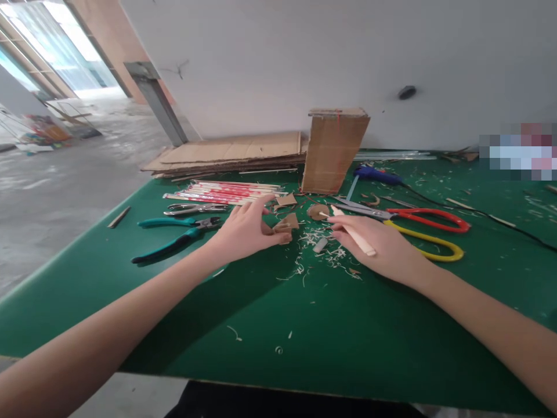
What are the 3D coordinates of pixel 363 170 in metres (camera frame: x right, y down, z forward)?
(0.211, -0.127, 0.452)

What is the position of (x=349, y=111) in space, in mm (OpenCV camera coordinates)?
(113, -207, 290)

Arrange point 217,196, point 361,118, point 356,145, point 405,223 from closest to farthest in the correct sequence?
point 361,118
point 356,145
point 405,223
point 217,196

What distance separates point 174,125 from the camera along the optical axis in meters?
0.515

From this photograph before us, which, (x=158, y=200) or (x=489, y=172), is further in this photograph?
(x=489, y=172)

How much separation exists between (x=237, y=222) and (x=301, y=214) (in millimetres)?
154

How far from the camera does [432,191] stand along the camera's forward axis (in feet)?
1.352

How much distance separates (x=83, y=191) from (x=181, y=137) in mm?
1923

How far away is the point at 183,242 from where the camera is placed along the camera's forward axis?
30.7 cm

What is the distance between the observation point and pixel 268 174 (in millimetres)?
784

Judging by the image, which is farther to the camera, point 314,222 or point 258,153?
point 258,153

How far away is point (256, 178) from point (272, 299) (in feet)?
2.152

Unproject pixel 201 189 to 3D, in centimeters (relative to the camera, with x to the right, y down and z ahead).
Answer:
(-18.4, -6.2, 43.8)

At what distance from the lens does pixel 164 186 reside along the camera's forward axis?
0.465 m

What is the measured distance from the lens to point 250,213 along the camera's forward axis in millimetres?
263

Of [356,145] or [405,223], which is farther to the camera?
[405,223]

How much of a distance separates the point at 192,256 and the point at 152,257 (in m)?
0.120

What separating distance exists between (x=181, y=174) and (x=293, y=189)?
29.7cm

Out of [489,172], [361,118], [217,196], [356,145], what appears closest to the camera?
[361,118]

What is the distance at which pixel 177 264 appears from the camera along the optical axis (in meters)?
0.214

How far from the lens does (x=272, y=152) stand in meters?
0.425

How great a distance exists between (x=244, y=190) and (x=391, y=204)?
0.322 m

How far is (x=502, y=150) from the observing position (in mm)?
493
